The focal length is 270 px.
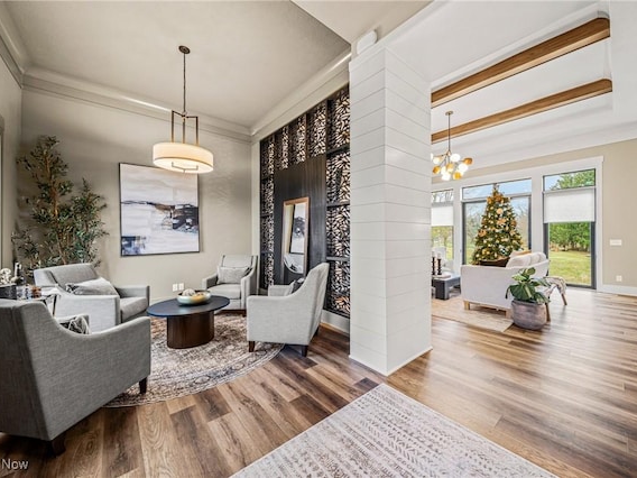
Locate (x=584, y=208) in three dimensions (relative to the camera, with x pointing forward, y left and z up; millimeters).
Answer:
(5479, -5566, 642)

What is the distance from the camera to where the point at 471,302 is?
163 inches

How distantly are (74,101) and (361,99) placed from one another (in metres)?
4.13

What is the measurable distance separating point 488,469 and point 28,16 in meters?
5.29

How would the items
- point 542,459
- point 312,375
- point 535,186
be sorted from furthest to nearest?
point 535,186, point 312,375, point 542,459

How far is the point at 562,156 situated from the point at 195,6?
7.03m

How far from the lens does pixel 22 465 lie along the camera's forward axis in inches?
56.9

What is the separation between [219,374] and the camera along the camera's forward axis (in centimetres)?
234

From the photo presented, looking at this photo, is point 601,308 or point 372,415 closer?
point 372,415

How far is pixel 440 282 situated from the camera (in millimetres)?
4820

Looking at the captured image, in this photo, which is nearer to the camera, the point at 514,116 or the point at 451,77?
the point at 451,77

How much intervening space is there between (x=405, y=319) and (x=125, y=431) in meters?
2.20

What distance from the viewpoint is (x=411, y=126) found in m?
2.56

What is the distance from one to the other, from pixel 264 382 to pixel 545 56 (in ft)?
14.6

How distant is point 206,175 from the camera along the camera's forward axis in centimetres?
498

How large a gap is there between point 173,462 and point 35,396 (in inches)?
29.7

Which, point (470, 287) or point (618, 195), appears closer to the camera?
point (470, 287)

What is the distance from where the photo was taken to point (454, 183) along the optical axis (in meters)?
7.24

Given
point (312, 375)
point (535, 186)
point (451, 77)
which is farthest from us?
point (535, 186)

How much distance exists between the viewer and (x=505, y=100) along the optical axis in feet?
14.1

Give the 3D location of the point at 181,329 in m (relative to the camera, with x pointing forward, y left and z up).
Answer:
(2.83, 1.41, -0.94)

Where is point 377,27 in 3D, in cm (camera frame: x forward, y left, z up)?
(238, -53, 187)

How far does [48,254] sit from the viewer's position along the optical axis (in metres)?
3.68
